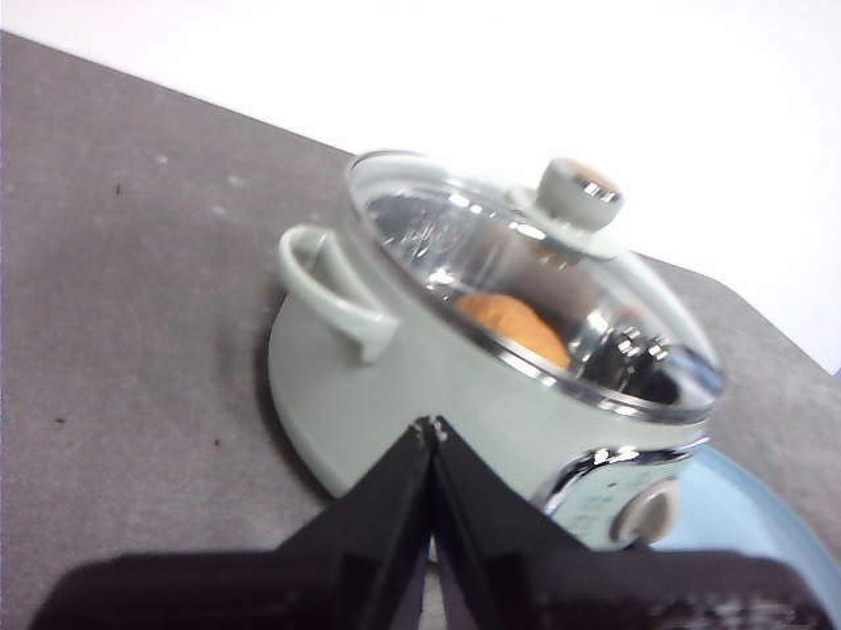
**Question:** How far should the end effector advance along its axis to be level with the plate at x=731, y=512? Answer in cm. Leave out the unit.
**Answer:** 27.8

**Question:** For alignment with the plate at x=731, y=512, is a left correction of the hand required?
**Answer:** No

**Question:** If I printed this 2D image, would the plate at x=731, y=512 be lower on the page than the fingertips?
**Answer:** Yes

